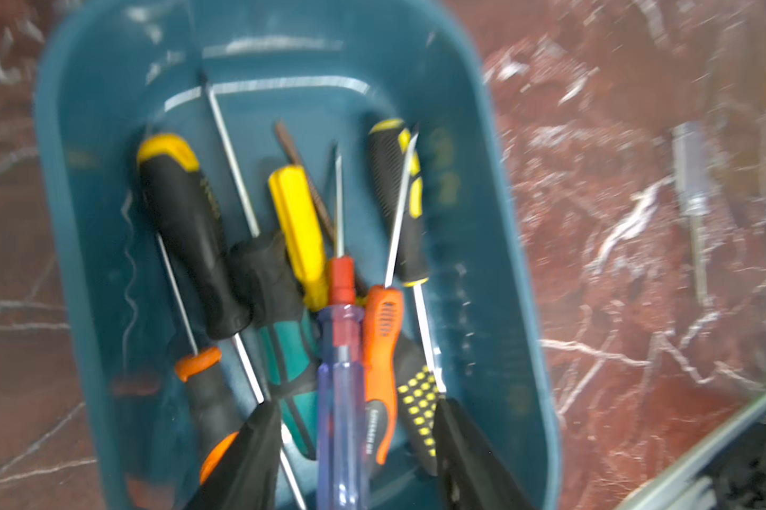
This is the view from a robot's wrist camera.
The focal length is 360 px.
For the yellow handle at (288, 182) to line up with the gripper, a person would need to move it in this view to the right.
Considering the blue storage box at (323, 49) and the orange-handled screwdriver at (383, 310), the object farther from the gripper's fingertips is the blue storage box.
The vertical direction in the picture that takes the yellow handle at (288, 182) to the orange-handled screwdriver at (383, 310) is down.
